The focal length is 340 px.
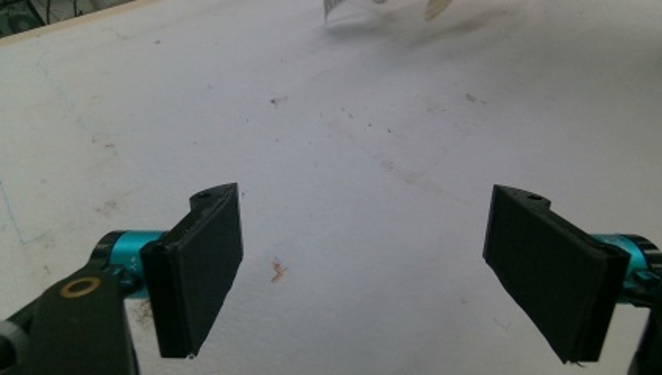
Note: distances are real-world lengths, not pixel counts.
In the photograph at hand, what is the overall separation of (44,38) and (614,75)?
0.512m

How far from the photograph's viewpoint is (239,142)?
8.83 inches

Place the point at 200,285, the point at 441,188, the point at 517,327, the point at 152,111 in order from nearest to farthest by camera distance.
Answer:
1. the point at 200,285
2. the point at 517,327
3. the point at 441,188
4. the point at 152,111

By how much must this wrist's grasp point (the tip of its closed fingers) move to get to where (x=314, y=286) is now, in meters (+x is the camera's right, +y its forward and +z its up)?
(-0.017, 0.046, -0.039)

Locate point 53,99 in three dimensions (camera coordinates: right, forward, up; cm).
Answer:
(-21.6, 26.1, 6.9)

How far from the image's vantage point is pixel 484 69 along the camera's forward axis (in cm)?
27.9

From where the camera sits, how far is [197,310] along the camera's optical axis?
73mm

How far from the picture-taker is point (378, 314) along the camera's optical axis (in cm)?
15.1

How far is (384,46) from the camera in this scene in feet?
1.006

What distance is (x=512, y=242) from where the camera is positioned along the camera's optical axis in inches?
3.52

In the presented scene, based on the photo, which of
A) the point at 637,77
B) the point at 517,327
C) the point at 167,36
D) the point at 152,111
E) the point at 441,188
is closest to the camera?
the point at 517,327

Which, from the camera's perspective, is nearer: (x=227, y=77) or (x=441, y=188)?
(x=441, y=188)

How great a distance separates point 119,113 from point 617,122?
35.5 centimetres

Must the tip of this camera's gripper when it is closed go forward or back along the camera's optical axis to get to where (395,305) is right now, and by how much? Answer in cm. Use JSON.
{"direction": "forward", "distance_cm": 4.0}

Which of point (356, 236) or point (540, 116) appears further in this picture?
point (540, 116)

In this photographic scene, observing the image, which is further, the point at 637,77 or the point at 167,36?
the point at 167,36

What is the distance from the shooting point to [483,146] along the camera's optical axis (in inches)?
8.66

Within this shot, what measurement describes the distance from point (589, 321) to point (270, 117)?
212 mm

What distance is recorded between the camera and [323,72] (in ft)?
0.913

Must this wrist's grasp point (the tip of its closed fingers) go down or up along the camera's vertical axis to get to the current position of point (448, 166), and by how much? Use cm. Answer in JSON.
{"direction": "up", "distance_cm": 2.0}

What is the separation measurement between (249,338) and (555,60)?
320 millimetres

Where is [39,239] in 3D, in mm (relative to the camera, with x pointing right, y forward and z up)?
(-154, 178, -28)

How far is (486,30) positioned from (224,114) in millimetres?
261

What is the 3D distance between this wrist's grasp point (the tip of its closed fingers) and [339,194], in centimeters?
8.2

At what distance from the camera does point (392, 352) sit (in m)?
0.140

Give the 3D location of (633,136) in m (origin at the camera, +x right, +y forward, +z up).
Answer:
(0.201, 0.224, 0.034)

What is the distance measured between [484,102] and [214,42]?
243mm
